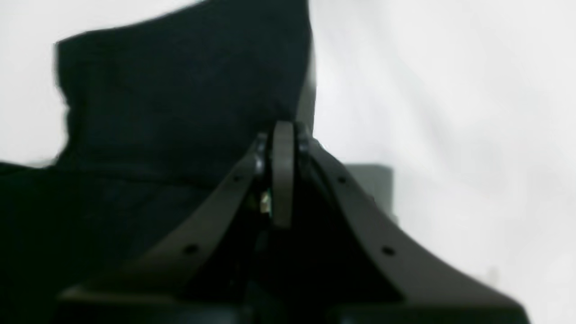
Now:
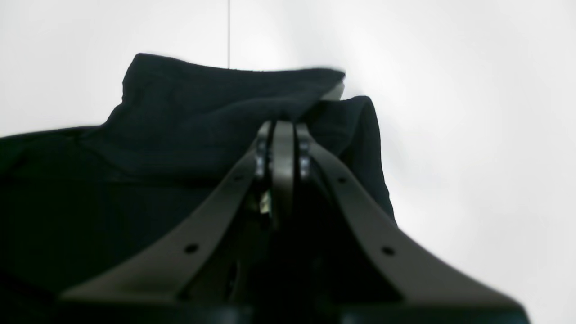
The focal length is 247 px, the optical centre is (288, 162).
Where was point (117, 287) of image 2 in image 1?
on the gripper
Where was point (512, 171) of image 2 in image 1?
out of view
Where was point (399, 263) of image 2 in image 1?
on the gripper
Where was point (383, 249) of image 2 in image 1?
on the gripper
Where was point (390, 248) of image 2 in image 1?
on the gripper
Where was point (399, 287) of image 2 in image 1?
on the gripper
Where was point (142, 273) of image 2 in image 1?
on the gripper
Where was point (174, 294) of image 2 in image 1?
on the gripper
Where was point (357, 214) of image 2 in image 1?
on the gripper
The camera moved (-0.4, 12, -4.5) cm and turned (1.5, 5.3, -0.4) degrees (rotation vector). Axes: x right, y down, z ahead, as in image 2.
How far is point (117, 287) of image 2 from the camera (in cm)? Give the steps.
Match in image 1: it moves with the camera, so can't triangulate
Estimated depth: about 4.7 cm
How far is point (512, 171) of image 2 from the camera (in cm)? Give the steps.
Match in image 1: out of view, so can't triangulate
Estimated depth: about 21.4 cm
